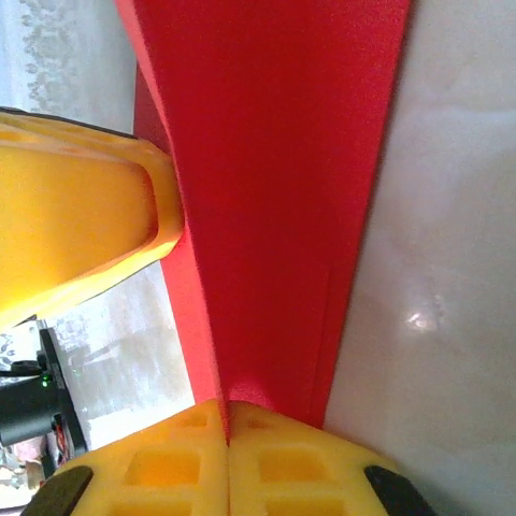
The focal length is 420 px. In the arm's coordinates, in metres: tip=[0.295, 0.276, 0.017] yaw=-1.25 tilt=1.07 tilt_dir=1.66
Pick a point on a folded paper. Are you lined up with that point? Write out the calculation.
Folded paper: at (283, 161)
Where the gripper would land if lowered vertically: (265, 410)
Error right in the image ≈ 0.015 m
Error up in the image ≈ 0.056 m
Image right, in the arm's axes = (cos(yaw), sin(yaw)) = (cos(-1.25), sin(-1.25)) = (0.315, -0.949)
Image up, in the arm's axes = (-sin(yaw), cos(yaw)) = (0.949, 0.315)
Move = error right × image right + error up × image up = 0.015 × (0.315, -0.949) + 0.056 × (0.949, 0.315) = (0.058, 0.003) m
New position = tip + move = (0.295, 0.276) + (0.058, 0.003) = (0.353, 0.279) m
Distance to move = √(0.058² + 0.003²) = 0.058 m
Lined up (within 0.02 m)? 0.058 ≥ 0.02, so no
